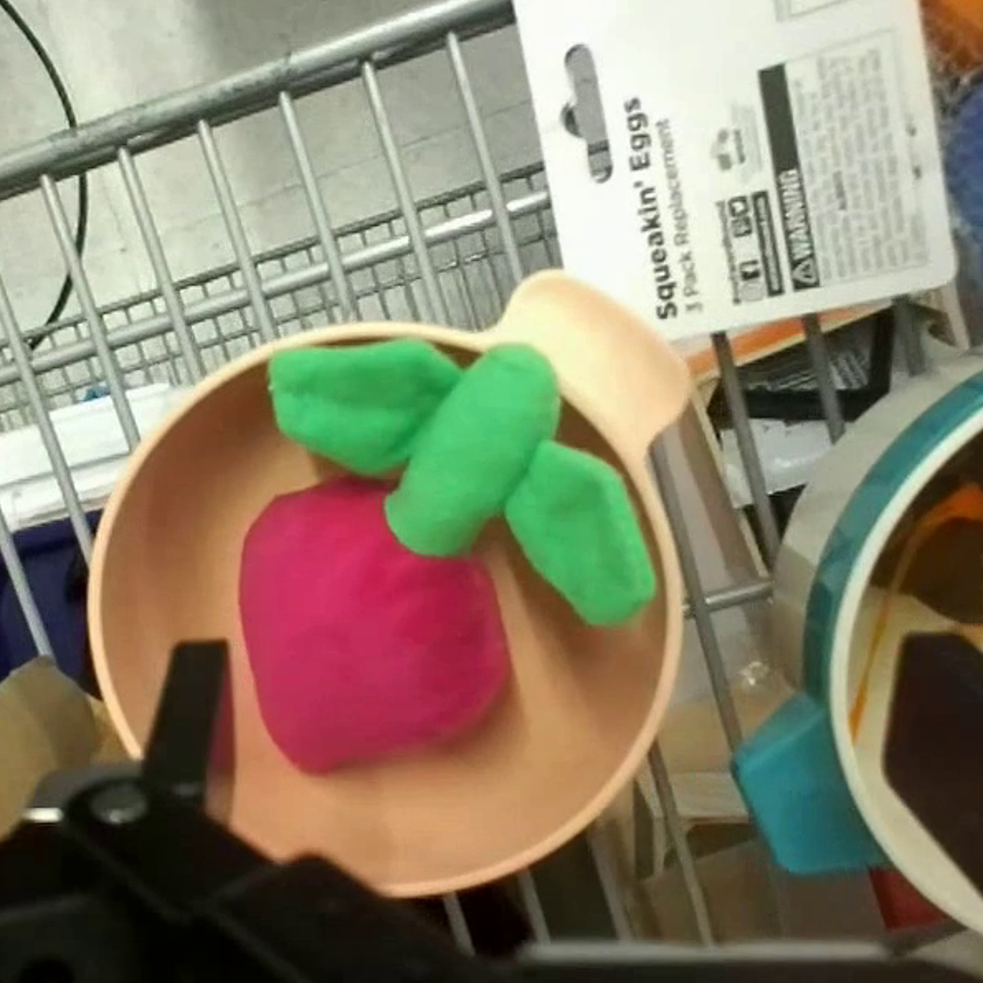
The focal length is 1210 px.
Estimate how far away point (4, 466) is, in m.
0.740
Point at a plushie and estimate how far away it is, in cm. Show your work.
Position in the image: (369, 638)
Endpoints: (394, 341), (474, 725)
Size in pixels = √((474 - 394)² + (725 - 341)²) = 392 px
Real size ≈ 8.1 cm
Depth = focal length × real size / size in pixels = 1210 × 8.1 / 392 = 25.0 cm
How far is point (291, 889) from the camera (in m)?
0.094
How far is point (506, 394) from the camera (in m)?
0.216
